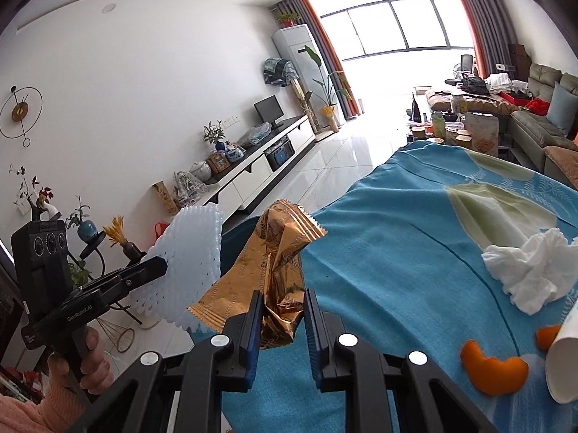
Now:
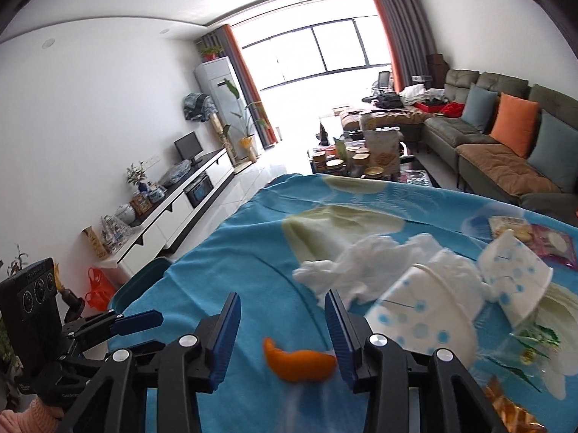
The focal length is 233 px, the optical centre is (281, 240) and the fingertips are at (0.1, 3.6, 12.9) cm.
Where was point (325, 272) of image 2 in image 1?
[520, 262]
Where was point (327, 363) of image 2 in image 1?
[525, 372]
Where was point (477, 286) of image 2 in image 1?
out of view
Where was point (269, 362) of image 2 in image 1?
[468, 370]
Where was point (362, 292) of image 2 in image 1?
[555, 291]
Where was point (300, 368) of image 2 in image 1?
[512, 380]
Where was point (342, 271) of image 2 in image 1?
[534, 264]
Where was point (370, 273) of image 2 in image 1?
[548, 270]
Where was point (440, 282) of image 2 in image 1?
out of view
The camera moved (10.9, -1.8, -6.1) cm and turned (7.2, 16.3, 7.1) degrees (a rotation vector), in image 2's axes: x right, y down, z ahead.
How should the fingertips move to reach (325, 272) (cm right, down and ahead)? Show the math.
Match in image 1: (520, 262)
Lens distortion: too large to triangulate
Estimated depth ≈ 21.5 cm
Right of the camera = (x − centre x) × depth / focal length = (325 − 281) × 21.5 / 233 = 4.1 cm
Down from the camera = (y − centre y) × depth / focal length = (272 − 240) × 21.5 / 233 = 3.0 cm
From the fingertips = (right, down, depth) − fingertips = (4.1, 3.0, 21.5) − (0.1, 3.6, 12.9) = (4.0, -0.6, 8.6) cm
Is that point where the fingertips would close? no
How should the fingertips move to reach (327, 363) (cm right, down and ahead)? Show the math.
Match in image 1: (525, 372)
Lens distortion: too large to triangulate
Estimated depth ≈ 15.6 cm
Right of the camera ≈ 3.4 cm
Down from the camera ≈ 9.3 cm
From the fingertips = (right, down, depth) − fingertips = (3.4, 9.3, 15.6) − (0.1, 3.6, 12.9) = (3.3, 5.7, 2.7) cm
Is that point where the fingertips would close? no
